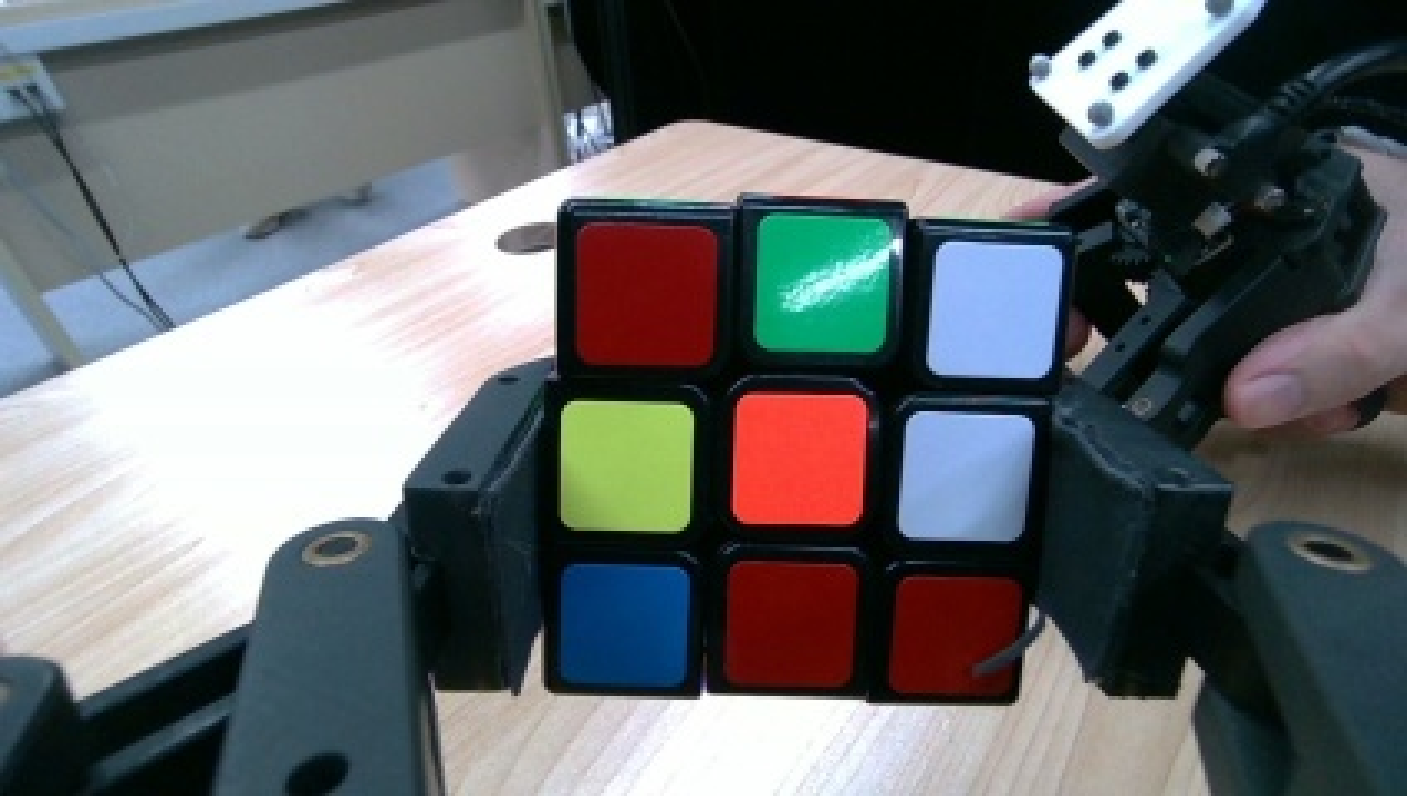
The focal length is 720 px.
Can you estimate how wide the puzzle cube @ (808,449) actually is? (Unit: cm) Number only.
5.9

